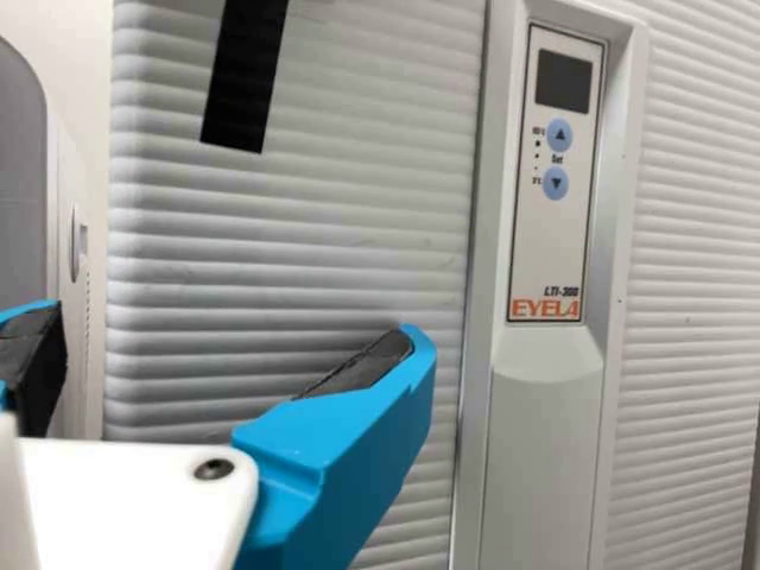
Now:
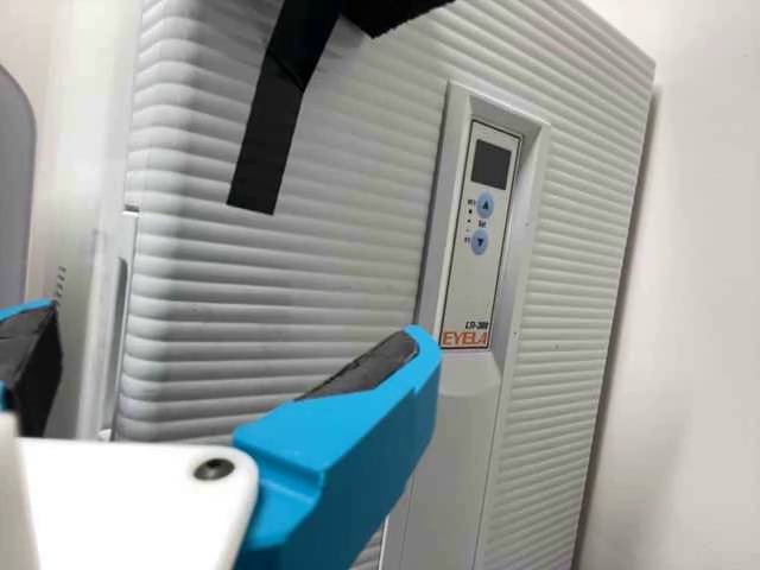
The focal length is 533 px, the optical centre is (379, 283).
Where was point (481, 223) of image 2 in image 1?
[556, 159]
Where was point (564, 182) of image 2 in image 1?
[677, 100]
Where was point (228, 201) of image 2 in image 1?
[201, 138]
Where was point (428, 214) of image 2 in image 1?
[475, 148]
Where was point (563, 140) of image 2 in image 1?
[669, 44]
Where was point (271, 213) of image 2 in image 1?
[259, 151]
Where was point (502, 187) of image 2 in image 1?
[584, 110]
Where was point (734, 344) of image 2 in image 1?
out of view
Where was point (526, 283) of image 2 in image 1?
[631, 235]
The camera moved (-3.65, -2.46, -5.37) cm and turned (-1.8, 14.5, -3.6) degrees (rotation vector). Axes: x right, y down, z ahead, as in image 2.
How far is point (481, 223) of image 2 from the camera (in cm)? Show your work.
Match in image 1: (556, 159)
Lens distortion: small
Corrected for the turn = (556, 159) rotated by (1.8, -14.5, 3.6) degrees = (423, 155)
Disparity in y = 155 - 223 = -68 px
Pixels from centre = 155 - 283 = -128 px
Depth = (focal length * move down - pixels from centre * move ahead) / disparity = (533 * (-2.46) - (-128) * (-5.37)) / (-68) = (-1311.18 - 687.36) / (-68) = -1998.54 / (-68) = 29.4 cm
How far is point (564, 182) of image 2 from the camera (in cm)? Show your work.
Match in image 1: (677, 100)
Lens distortion: small
Corrected for the turn = (677, 100) rotated by (1.8, -14.5, 3.6) degrees = (531, 114)
Disparity in y = 114 - 182 = -68 px
Pixels from centre = 114 - 283 = -169 px
Depth = (focal length * move down - pixels from centre * move ahead) / disparity = (533 * (-2.46) - (-169) * (-5.37)) / (-68) = (-1311.18 - 907.53) / (-68) = -2218.71 / (-68) = 32.6 cm
